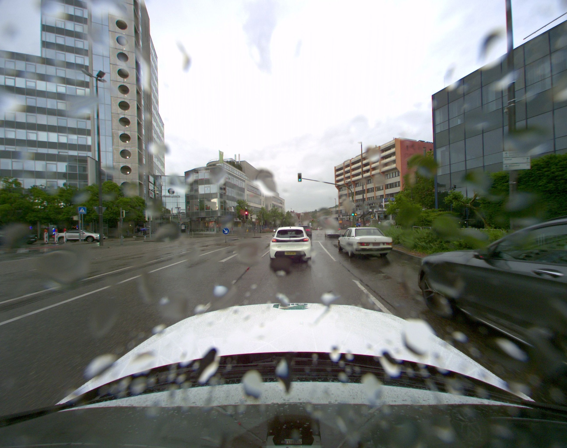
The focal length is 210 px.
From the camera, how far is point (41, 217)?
117ft

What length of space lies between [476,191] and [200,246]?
59.6 ft

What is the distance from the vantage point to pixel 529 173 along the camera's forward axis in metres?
9.11

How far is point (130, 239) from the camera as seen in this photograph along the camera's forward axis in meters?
31.0

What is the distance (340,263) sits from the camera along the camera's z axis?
8014mm

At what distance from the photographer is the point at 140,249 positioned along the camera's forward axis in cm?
1395

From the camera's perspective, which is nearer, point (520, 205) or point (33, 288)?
point (33, 288)

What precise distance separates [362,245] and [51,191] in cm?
5312

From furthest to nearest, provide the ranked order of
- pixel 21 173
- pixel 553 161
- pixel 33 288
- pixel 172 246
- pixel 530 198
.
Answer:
1. pixel 21 173
2. pixel 172 246
3. pixel 530 198
4. pixel 553 161
5. pixel 33 288

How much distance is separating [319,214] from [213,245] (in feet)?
36.9

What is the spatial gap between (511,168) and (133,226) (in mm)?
59603

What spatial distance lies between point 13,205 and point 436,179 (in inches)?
2587

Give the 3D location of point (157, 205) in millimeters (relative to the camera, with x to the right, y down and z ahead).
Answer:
(-37584, -5019, 61384)

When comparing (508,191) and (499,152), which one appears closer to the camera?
(499,152)

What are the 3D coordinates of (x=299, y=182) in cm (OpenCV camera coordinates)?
(129, -442, 2342)

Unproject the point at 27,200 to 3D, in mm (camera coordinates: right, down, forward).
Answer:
(-44044, -3778, 35886)

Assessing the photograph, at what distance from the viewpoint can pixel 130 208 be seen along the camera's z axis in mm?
39344

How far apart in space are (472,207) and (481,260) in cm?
1587

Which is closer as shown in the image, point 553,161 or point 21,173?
point 553,161

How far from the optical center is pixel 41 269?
779 centimetres

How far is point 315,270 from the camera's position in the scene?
788 cm

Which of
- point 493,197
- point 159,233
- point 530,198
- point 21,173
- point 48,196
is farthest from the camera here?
point 159,233

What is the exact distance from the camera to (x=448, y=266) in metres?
3.26
